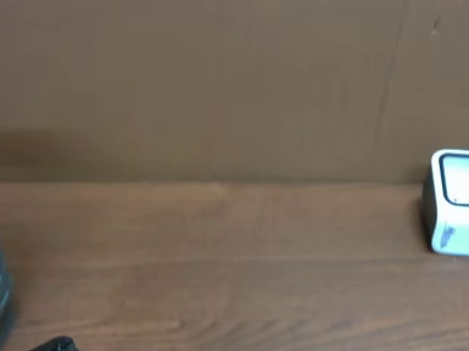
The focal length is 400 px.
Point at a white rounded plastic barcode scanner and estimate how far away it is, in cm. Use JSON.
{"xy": [467, 213], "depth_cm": 48.0}
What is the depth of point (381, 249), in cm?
51.7
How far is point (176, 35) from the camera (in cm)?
48.9
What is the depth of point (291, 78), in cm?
52.5
